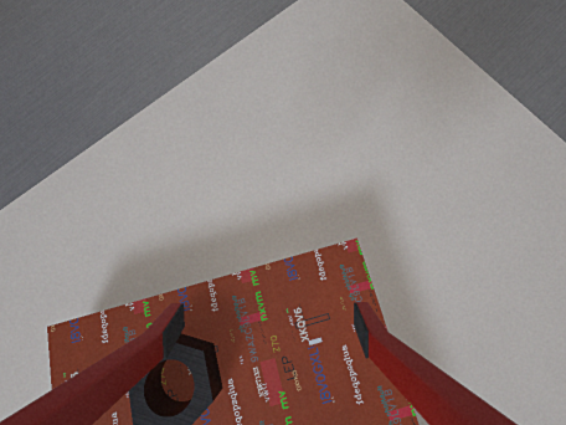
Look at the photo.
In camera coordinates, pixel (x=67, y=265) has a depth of 9.4 inches.
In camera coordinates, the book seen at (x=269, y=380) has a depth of 7.4 inches.
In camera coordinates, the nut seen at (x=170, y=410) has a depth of 7.0 inches.
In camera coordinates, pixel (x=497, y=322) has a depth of 8.5 inches.
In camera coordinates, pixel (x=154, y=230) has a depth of 9.4 inches.
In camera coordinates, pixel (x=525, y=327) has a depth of 8.5 inches.
